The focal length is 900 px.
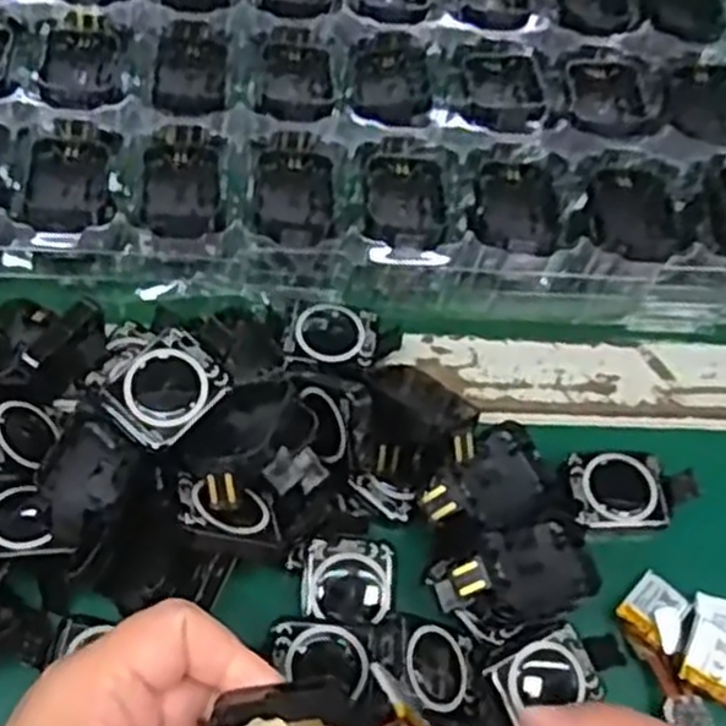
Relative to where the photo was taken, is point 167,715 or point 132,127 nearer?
point 167,715

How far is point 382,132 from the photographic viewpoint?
1.350 feet

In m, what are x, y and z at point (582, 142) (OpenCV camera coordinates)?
(0.089, -0.091, 0.424)

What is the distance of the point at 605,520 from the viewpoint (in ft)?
1.169

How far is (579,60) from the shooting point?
17.95 inches

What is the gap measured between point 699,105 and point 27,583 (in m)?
0.359

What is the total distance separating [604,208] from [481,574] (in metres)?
0.175

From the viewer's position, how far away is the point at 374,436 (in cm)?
33.2

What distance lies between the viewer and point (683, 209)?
1.352 feet

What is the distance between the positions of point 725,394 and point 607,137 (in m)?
0.121

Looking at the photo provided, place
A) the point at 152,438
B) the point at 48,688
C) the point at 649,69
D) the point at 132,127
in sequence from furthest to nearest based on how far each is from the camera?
the point at 649,69, the point at 132,127, the point at 152,438, the point at 48,688

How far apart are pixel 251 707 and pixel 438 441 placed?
0.405ft

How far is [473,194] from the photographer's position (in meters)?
0.400

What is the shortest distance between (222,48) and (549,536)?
0.850 ft

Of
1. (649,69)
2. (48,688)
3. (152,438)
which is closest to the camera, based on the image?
(48,688)

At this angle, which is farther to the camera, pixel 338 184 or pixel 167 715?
pixel 338 184

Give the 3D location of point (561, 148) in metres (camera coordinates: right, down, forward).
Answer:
(0.080, -0.087, 0.420)

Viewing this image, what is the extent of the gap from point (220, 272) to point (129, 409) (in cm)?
9.0

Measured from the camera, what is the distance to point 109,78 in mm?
404

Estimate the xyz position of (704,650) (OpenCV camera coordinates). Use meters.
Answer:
(0.118, 0.103, 0.329)

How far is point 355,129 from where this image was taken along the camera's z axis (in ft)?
1.347

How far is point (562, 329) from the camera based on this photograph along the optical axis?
1.320ft

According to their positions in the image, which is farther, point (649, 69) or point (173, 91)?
point (649, 69)
